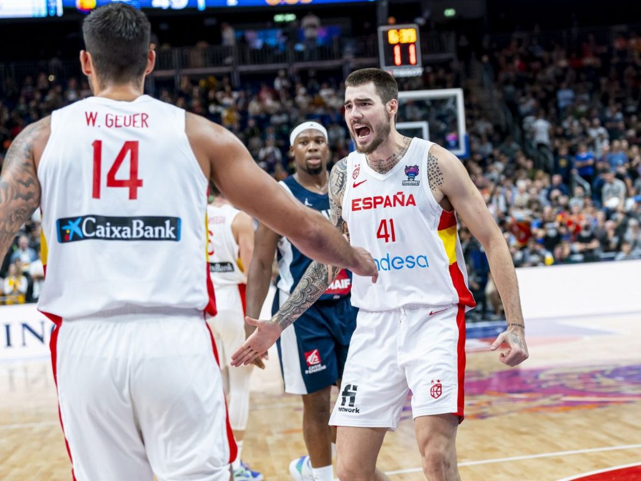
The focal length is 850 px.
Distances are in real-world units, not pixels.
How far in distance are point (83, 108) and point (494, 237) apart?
2.07m

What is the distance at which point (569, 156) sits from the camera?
758 inches

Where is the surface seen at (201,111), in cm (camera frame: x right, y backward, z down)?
(-306, -2169, -330)

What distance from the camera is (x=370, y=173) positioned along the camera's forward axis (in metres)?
4.26

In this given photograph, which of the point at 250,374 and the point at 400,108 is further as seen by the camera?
the point at 400,108

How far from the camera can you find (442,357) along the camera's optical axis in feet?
12.6

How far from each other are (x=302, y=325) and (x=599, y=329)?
907cm

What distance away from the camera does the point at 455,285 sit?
4.03 meters

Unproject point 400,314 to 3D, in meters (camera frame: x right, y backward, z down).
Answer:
(0.38, -4.00, 0.35)

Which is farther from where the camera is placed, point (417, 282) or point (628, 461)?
point (628, 461)

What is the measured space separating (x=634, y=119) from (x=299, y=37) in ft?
32.2

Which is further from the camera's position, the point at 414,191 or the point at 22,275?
the point at 22,275

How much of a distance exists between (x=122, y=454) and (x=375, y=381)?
162 cm

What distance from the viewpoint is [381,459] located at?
6.29 m

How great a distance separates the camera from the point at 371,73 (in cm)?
430

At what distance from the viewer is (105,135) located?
2549 millimetres

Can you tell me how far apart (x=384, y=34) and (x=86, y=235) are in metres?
11.4

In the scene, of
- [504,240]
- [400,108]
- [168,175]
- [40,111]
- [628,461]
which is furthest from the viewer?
[40,111]

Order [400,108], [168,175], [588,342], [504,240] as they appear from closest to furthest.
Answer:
[168,175] < [504,240] < [588,342] < [400,108]

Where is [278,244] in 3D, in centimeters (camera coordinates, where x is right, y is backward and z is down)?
(-28, -571, 3)

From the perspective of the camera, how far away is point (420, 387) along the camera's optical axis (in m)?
3.79

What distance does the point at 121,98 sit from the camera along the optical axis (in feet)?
8.59

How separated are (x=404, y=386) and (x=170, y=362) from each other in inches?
67.7
